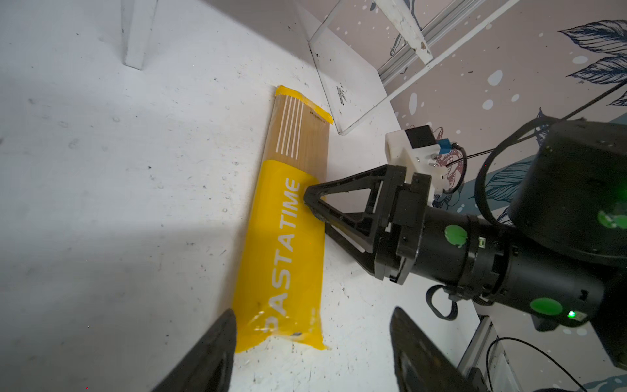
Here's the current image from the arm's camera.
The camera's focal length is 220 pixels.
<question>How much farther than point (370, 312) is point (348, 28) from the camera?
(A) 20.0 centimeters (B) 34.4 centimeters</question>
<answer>B</answer>
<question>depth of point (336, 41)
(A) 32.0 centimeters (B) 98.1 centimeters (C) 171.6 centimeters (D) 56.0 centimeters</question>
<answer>D</answer>
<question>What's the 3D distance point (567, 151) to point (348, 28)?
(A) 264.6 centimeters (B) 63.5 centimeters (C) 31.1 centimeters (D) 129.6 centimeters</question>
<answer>B</answer>
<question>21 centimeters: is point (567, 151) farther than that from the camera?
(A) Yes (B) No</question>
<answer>B</answer>
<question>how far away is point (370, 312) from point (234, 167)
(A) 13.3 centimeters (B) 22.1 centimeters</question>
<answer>B</answer>
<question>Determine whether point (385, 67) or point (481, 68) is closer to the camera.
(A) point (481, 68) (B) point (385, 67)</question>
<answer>A</answer>
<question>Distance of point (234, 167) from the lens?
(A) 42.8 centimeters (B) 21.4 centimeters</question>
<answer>B</answer>
